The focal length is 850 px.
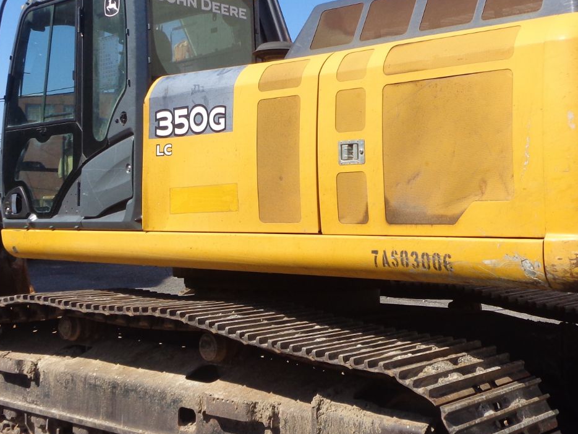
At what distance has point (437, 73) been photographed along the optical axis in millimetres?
3667

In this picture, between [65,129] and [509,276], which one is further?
[65,129]

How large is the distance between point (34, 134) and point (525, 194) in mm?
3537

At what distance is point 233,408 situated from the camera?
4431 mm

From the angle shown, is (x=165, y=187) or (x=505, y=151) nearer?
(x=505, y=151)

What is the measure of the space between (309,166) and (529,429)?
5.07 feet

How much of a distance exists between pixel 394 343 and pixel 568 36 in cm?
163

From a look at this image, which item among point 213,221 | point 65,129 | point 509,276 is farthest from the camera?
point 65,129

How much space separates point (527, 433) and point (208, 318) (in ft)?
5.46

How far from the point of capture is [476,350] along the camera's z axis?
13.1ft

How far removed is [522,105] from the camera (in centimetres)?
337

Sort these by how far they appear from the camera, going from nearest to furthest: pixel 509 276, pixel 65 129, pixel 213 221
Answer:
pixel 509 276, pixel 213 221, pixel 65 129

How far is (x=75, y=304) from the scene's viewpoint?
17.0 feet

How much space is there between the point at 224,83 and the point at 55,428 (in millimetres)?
2561

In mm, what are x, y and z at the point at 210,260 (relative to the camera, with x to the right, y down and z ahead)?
(-415, 228, 4608)

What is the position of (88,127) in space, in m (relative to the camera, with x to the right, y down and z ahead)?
(-1.22, -0.55, 5.27)

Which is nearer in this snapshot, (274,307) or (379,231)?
(379,231)

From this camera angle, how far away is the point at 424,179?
3.68 metres

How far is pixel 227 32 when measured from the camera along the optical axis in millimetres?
5625

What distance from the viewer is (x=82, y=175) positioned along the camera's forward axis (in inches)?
209

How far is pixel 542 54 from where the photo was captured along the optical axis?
332 cm

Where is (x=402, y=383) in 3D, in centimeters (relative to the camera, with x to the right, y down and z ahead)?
(48, 70, 360)

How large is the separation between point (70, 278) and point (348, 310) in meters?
12.2
